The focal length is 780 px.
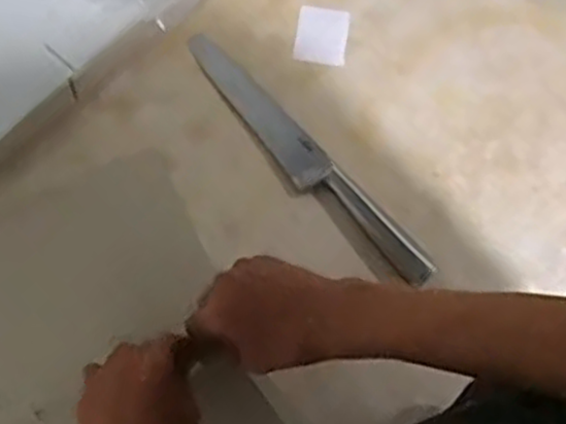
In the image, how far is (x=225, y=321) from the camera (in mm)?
568

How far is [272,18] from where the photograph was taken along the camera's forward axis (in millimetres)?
779

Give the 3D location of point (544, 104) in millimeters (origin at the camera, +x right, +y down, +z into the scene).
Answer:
(255, -105, 763)

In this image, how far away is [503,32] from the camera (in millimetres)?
787

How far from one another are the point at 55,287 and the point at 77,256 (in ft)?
0.112

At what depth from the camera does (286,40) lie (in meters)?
0.771

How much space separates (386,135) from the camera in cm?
74.2

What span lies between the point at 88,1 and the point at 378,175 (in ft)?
1.022

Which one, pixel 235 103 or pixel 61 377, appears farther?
pixel 235 103

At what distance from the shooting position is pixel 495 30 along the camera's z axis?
2.588ft

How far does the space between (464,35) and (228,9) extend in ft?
0.785

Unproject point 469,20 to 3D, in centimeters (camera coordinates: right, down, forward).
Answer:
(19.0, -19.5, 79.5)

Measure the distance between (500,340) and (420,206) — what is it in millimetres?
237

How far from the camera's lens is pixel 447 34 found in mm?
792

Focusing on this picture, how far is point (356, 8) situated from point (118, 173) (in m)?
0.293

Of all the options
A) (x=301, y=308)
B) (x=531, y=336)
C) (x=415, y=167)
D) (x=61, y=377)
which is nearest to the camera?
(x=531, y=336)

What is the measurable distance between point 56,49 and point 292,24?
23.2cm

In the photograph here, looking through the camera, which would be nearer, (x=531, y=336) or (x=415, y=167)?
(x=531, y=336)

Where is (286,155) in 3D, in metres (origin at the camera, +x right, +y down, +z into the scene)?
(0.003, -0.053, 0.728)

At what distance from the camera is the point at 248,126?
2.414 ft

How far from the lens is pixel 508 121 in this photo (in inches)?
29.88

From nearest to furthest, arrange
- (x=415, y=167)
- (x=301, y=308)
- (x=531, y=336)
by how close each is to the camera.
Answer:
(x=531, y=336)
(x=301, y=308)
(x=415, y=167)

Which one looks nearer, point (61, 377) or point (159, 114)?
point (61, 377)
